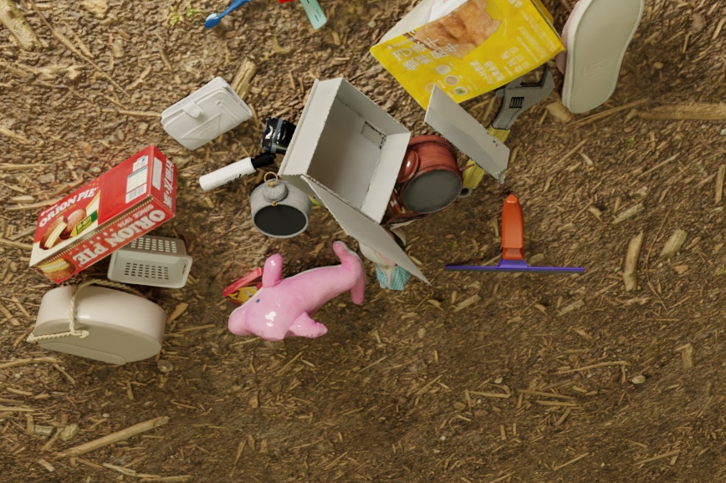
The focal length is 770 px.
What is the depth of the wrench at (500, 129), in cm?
122.2
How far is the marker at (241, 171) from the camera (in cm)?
119.2
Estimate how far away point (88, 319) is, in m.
1.275
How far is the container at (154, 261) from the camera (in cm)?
128.3
